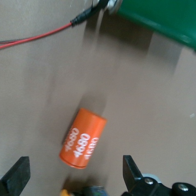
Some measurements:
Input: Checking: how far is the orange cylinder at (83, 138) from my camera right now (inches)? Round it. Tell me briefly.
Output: From the viewpoint of this photo, the orange cylinder at (83, 138) is 9 in away.
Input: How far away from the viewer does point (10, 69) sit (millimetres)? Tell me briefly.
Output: Point (10, 69) sits 209 mm from the camera.
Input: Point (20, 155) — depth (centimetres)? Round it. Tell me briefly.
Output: From where the picture was taken, point (20, 155) is about 23 cm away.
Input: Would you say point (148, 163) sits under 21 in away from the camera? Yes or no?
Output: yes
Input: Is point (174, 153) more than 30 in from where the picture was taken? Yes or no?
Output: no
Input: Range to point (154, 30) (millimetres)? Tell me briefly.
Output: The camera is separated from point (154, 30) by 214 mm.
